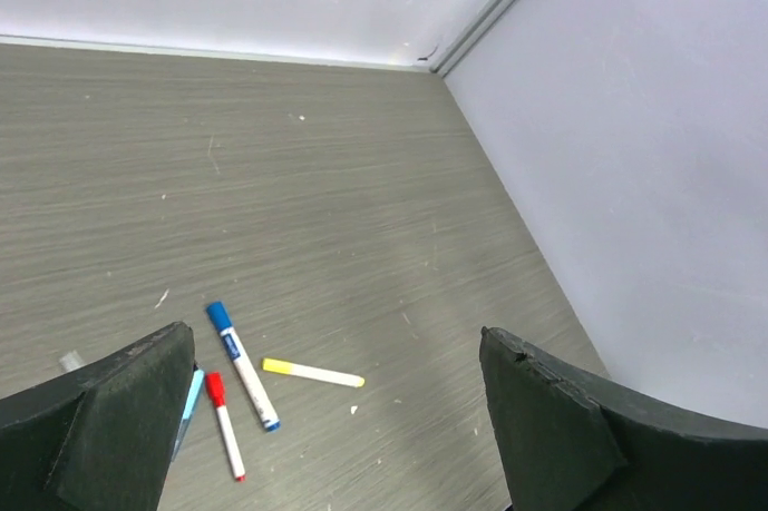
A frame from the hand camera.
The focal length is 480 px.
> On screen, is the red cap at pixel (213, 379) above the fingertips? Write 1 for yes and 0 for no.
0.
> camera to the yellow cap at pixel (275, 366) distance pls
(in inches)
20.3 inches.
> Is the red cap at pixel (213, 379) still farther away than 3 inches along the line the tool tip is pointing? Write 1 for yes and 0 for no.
1
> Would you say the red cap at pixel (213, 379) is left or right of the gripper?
Left.
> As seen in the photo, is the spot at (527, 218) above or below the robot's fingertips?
Above.
